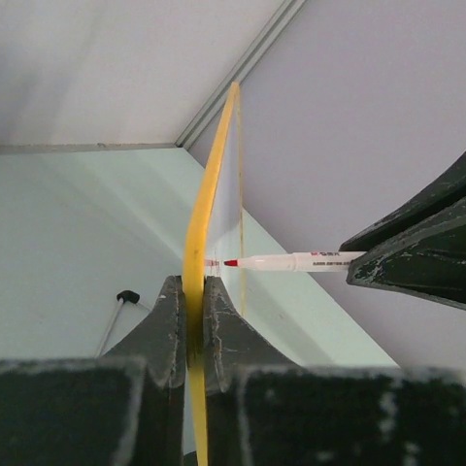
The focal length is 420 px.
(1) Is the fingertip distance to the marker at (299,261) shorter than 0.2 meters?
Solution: yes
